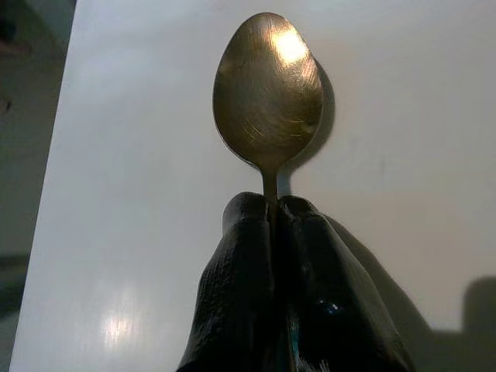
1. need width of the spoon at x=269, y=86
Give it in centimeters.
Around 4.6 cm across.
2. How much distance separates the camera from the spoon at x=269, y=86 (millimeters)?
Around 118 mm.
